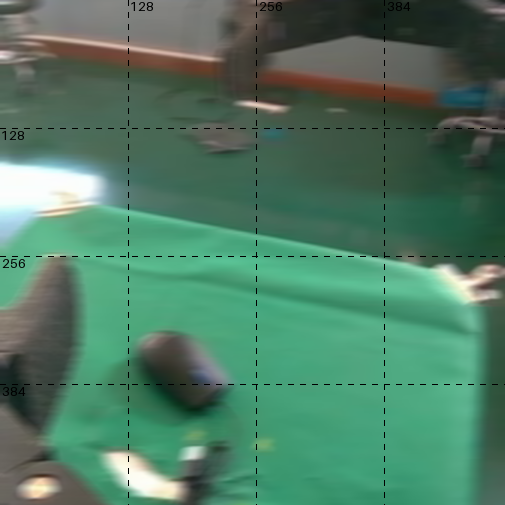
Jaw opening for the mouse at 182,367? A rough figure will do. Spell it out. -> Six centimetres.
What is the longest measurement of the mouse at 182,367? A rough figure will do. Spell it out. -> Nine centimetres.
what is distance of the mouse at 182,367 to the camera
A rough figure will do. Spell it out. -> Sixty-six centimetres.
